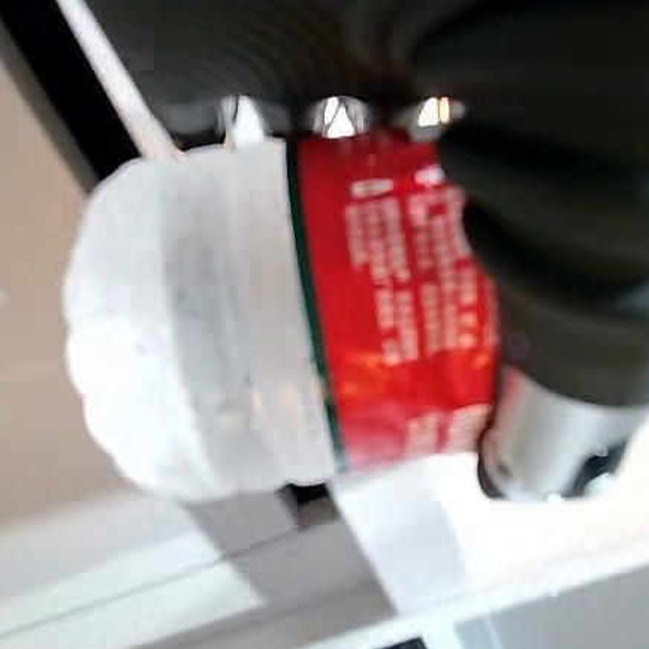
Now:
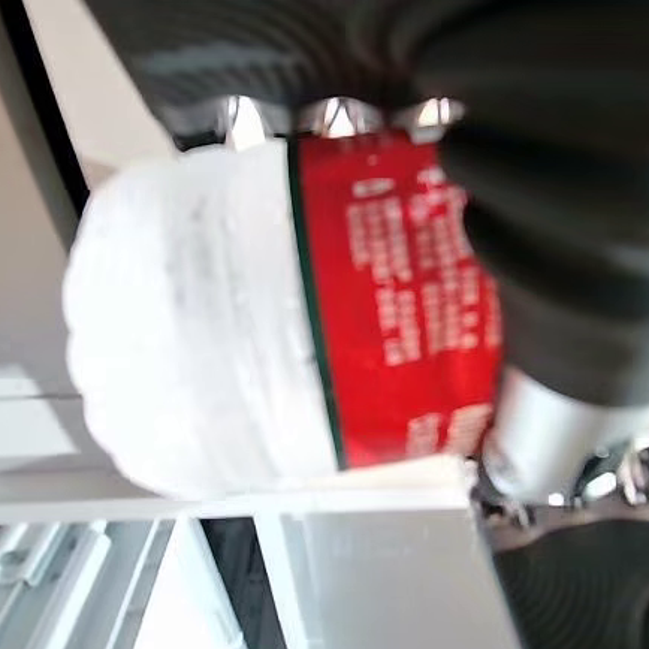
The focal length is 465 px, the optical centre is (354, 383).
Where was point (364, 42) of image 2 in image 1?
on the gripper
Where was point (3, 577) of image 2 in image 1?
out of view
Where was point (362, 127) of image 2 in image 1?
on the gripper
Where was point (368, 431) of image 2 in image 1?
moved
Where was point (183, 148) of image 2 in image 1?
on the gripper
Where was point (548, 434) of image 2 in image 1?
on the gripper
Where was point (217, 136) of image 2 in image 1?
on the gripper
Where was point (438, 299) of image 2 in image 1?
moved
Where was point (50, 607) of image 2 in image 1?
out of view
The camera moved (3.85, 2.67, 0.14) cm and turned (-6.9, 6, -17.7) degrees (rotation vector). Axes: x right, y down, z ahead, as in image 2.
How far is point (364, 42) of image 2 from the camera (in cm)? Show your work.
Same point in image 1: it moves with the camera, so can't triangulate
Depth ≈ 6.0 cm
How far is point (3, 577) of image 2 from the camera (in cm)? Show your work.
Same point in image 1: out of view, so can't triangulate
Depth ≈ 37.3 cm
